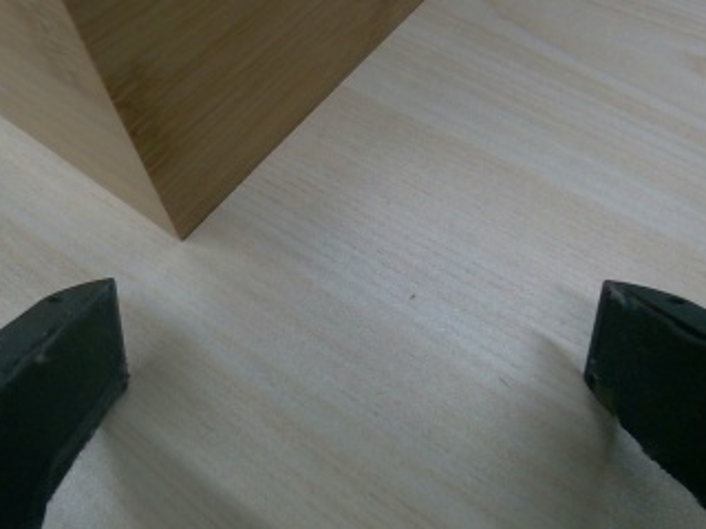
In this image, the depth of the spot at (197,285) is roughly 10.4 cm.
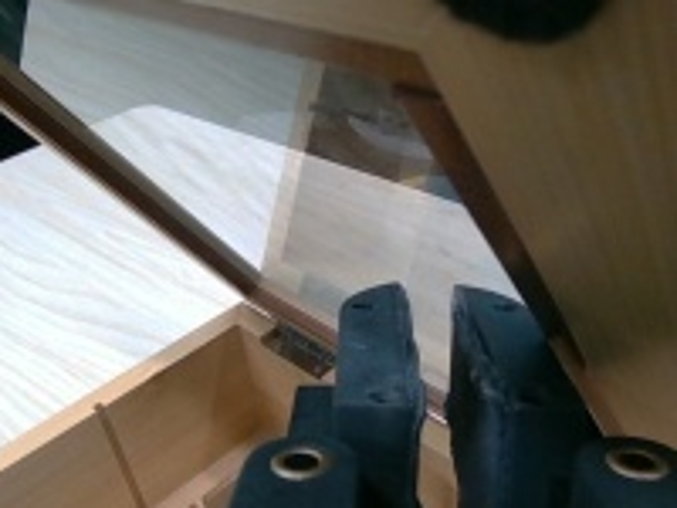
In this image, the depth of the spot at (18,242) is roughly 56.2 cm.
